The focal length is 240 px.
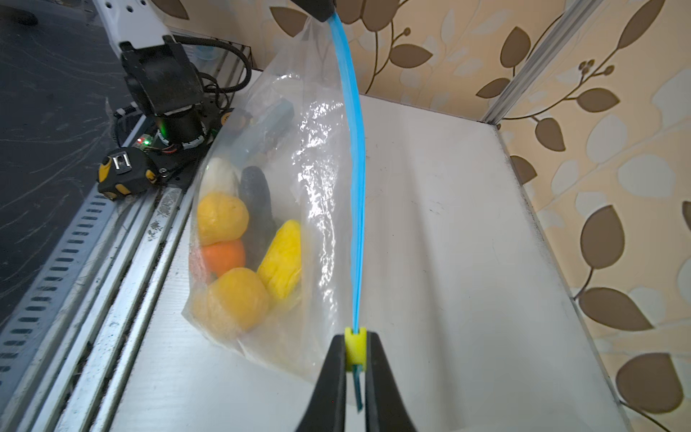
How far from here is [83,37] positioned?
48.7 centimetres

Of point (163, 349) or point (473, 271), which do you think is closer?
point (163, 349)

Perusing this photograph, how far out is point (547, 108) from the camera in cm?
61.0

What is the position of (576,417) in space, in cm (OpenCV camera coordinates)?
(33.9, 30.1, 37.0)

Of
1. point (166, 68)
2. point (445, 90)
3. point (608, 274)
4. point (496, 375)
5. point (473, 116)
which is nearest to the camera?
point (166, 68)

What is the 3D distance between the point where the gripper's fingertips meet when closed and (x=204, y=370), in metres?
0.294

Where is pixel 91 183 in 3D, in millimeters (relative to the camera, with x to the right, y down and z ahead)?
(-389, -36, 356)

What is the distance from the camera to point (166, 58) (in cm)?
31.8

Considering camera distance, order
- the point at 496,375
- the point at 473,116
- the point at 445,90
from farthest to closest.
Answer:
the point at 473,116 → the point at 445,90 → the point at 496,375

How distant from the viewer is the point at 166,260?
334mm

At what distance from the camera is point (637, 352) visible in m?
0.406

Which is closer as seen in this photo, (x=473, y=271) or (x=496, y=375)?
(x=496, y=375)

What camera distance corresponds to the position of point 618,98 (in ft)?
1.544

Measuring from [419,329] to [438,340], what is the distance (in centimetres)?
3.4

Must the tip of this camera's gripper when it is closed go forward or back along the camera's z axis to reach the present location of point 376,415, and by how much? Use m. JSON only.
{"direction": "back", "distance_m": 0.034}

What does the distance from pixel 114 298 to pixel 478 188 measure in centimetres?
67.2

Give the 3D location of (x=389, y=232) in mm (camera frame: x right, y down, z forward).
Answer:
(64, 39, 449)

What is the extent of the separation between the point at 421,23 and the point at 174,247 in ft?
2.182

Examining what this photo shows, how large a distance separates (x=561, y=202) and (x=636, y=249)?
153 millimetres

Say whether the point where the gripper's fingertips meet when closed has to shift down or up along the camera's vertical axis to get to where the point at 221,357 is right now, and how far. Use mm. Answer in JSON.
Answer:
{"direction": "down", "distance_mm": 121}

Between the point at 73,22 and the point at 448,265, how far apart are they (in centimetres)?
88.4

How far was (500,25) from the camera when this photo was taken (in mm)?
579

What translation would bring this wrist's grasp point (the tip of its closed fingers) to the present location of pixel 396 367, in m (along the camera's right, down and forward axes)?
(0.059, 0.158, 0.246)

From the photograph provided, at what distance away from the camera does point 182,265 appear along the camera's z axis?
1.109 feet

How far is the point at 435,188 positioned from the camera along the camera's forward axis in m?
0.538

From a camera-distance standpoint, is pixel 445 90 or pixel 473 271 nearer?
pixel 473 271

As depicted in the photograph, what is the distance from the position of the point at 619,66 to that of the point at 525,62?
21.6 centimetres
